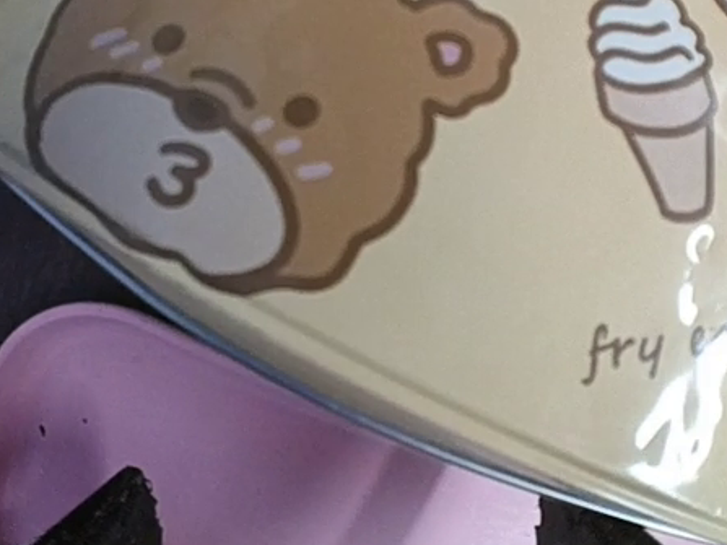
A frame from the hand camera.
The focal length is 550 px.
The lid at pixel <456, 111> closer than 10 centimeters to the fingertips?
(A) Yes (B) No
A

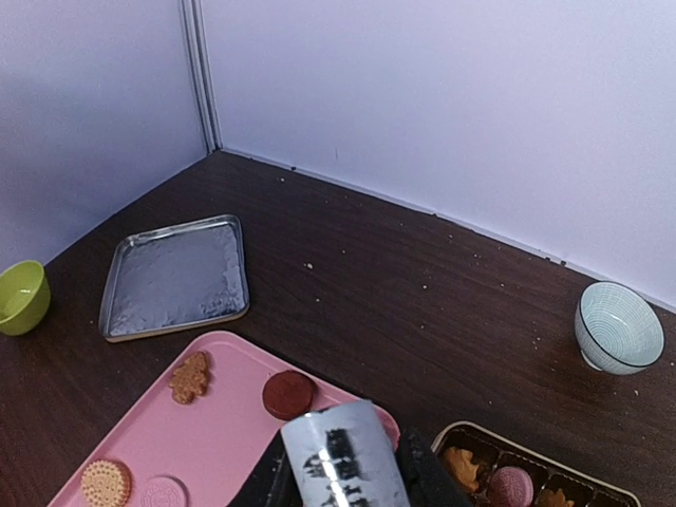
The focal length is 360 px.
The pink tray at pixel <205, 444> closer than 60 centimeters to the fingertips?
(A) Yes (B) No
A

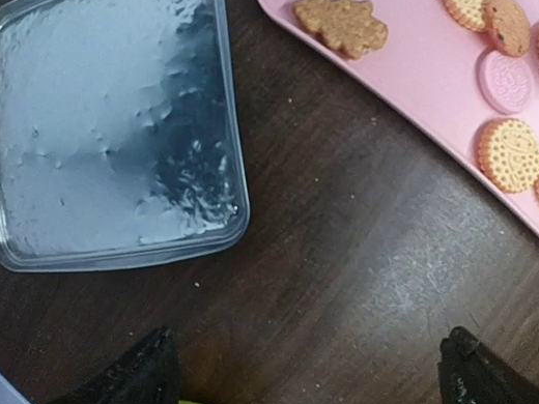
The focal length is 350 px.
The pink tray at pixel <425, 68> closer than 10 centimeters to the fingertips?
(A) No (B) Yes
A

